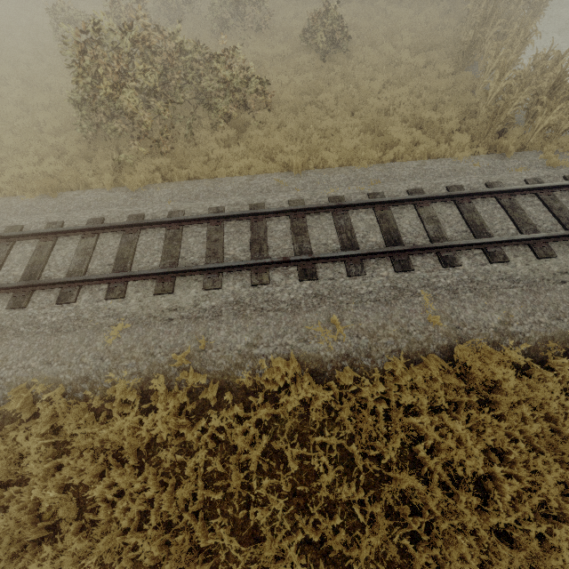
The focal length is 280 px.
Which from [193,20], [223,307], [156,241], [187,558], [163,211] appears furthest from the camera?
[193,20]

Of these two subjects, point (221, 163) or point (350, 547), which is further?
point (221, 163)

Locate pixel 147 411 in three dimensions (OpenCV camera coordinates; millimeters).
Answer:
(-2625, 2421, 5438)

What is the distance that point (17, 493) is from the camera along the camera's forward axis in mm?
4801

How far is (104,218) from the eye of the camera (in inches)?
289

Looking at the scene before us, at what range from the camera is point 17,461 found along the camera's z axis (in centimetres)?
494

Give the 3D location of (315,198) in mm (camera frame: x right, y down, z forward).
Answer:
(804, -2249, 7457)

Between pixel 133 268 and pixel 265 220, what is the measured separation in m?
3.24

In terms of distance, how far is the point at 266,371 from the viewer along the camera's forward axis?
16.9 ft

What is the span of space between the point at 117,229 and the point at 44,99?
9028 mm

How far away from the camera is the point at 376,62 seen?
12039mm

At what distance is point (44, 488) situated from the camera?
4.76 metres

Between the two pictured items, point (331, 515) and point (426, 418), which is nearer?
point (331, 515)

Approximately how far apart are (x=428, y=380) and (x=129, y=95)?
32.5 feet

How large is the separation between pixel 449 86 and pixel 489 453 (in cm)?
1229

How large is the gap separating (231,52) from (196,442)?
1031 centimetres

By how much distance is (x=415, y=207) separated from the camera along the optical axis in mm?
7070

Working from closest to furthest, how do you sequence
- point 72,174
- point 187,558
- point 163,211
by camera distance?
point 187,558 → point 163,211 → point 72,174

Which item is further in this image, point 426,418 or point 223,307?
point 223,307

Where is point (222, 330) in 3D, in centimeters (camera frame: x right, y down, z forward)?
(-125, 92, 574)

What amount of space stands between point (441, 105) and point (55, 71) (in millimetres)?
17123

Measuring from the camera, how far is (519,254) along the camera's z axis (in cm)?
625

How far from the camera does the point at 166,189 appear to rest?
812 cm
